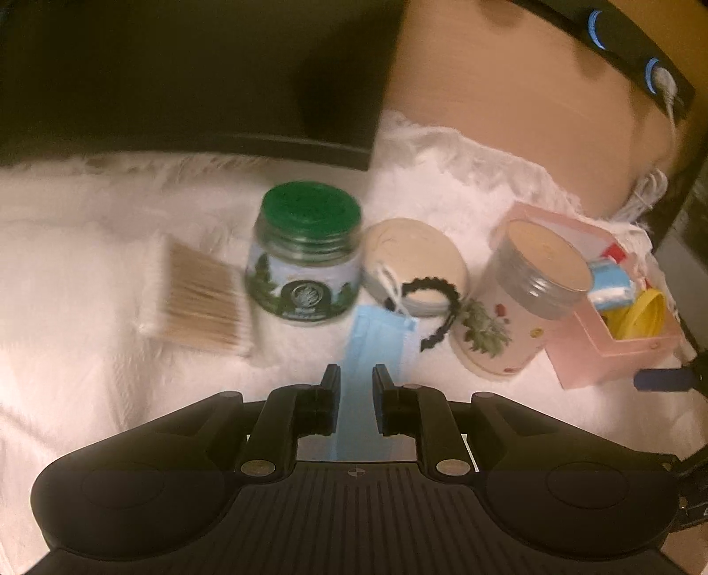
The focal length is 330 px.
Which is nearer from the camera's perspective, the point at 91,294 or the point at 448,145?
the point at 91,294

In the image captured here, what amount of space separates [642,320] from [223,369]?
0.386 m

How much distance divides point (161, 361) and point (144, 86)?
0.712 ft

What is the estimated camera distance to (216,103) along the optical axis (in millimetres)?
209

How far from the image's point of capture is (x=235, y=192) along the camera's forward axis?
29.3 centimetres

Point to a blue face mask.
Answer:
[376,340]

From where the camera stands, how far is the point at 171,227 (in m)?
0.231

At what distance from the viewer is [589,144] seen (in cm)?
36.9

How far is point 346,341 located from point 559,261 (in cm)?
15.9

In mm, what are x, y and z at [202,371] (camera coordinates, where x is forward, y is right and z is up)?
(193, -102, -51)

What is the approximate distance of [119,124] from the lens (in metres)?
0.203

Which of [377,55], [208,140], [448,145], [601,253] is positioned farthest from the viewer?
[601,253]

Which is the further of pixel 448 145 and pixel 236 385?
pixel 448 145

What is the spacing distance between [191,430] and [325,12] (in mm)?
255

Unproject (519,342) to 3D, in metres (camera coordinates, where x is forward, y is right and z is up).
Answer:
(0.209, 0.110, -0.035)

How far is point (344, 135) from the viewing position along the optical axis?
23.8cm

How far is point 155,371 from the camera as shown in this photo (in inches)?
6.67

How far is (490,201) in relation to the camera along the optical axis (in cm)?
37.1
